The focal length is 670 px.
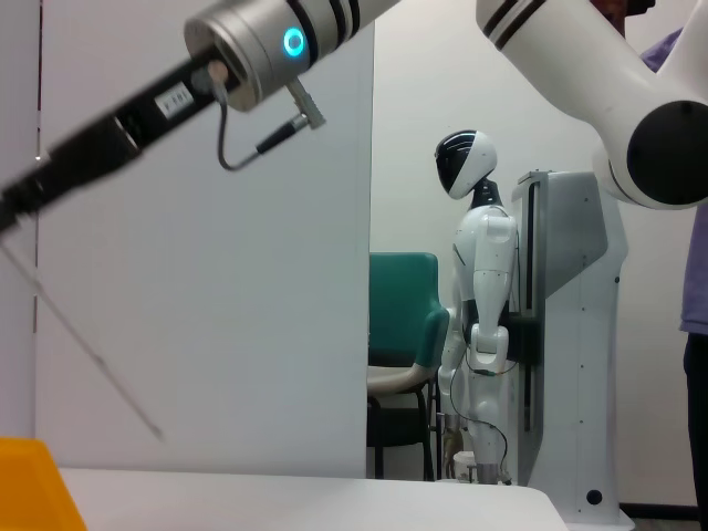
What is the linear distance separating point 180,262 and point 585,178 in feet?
4.722

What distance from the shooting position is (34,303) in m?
0.806

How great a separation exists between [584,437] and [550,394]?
6.17 inches

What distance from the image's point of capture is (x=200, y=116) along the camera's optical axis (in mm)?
793

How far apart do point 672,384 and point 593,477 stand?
0.879 metres

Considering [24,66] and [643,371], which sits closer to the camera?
[24,66]

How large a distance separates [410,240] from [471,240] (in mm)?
687

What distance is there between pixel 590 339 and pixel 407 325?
593mm

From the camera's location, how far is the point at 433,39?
2.577m

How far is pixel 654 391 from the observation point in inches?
103.34

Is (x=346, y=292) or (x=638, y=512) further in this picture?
(x=638, y=512)

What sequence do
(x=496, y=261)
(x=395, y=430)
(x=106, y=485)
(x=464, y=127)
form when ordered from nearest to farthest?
(x=106, y=485), (x=496, y=261), (x=395, y=430), (x=464, y=127)

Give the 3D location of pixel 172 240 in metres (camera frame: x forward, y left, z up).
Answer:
(0.797, 0.205, 0.033)

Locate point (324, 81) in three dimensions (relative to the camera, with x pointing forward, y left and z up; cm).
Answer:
(78.4, 2.5, 21.8)

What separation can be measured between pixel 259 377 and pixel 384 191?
187.9 cm

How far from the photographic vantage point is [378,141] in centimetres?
260.5

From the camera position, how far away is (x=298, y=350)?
31.14 inches

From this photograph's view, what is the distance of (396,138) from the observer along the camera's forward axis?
8.526 ft

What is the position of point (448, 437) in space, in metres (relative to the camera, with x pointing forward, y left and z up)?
(2.322, -0.351, -0.582)

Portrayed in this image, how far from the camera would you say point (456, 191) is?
2026 mm

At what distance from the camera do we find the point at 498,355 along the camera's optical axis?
1806mm

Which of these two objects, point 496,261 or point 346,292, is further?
point 496,261

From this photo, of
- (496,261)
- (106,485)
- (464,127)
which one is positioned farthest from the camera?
(464,127)
